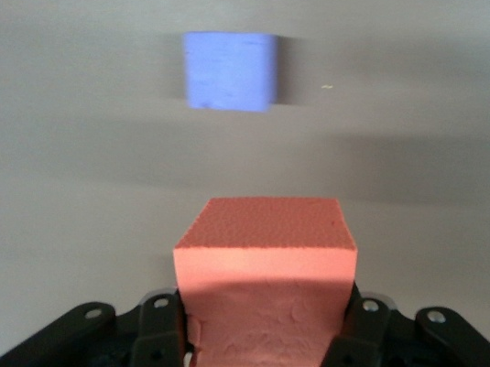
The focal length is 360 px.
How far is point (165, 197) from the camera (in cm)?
37.1
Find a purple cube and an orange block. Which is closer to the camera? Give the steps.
Purple cube: at (228, 70), depth ≈ 26.6 cm
Orange block: at (265, 261), depth ≈ 11.7 cm
Depths: 11.7 < 26.6
Closer to the camera: orange block
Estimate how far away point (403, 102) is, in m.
0.324
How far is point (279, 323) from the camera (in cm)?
12.2
